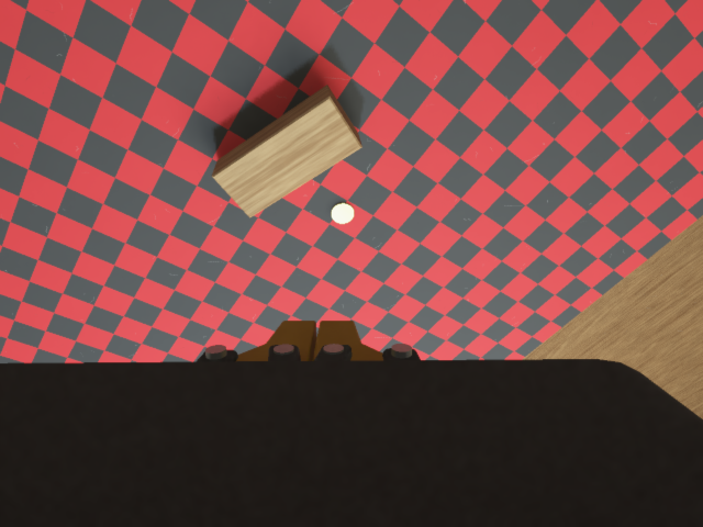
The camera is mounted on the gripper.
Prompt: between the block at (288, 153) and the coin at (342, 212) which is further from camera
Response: The coin

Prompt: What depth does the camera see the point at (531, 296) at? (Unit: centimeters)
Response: 45 cm

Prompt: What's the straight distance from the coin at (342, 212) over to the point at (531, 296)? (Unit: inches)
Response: 9 in

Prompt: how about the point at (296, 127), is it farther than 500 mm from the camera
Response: No

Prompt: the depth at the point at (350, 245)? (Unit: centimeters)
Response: 39 cm

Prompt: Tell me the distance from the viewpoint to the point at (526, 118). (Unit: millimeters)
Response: 338 mm

